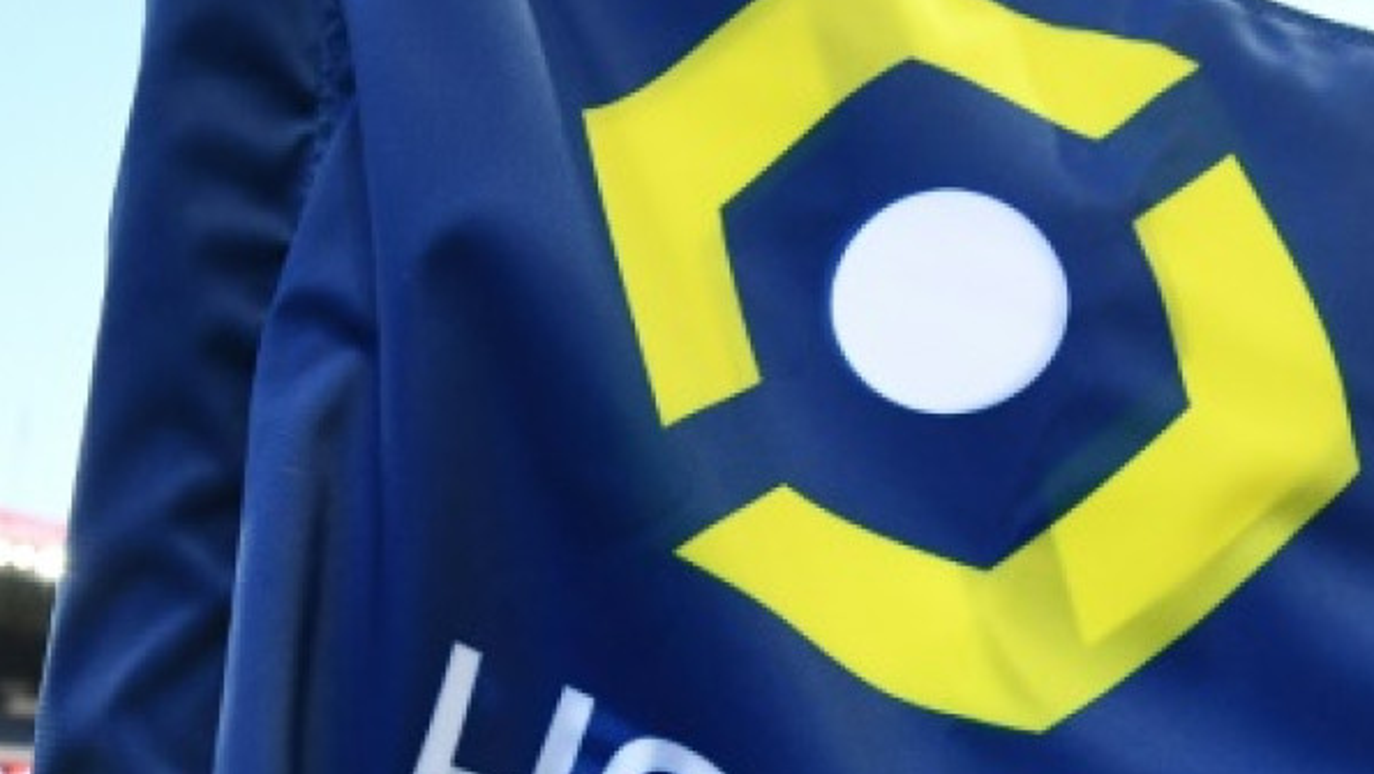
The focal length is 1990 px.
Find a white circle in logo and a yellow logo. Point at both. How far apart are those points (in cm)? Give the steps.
White circle in logo: pixel (947, 301), depth ≈ 46.8 cm
Yellow logo: pixel (1121, 523), depth ≈ 45.8 cm
Offset in the image plane ≈ 6.5 cm
Depth offset = 46.8 − 45.8 = 1.0 cm
Total distance = √(offset in the image plane² + depth offset²) = √(6.5² + 1.0²) = 6.6 cm
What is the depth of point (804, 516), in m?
0.46
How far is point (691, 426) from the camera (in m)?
0.45
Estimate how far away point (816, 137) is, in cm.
46.6
